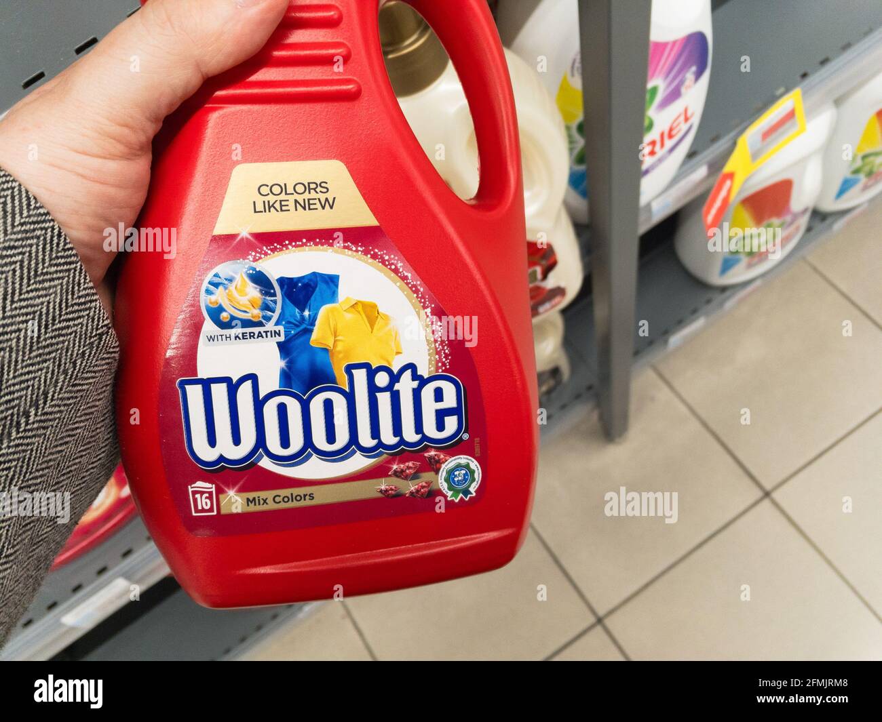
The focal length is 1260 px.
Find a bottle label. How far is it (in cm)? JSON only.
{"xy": [313, 369], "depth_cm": 49.5}
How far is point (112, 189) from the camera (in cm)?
48.1
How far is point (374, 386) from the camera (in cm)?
50.3
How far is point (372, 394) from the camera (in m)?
0.504
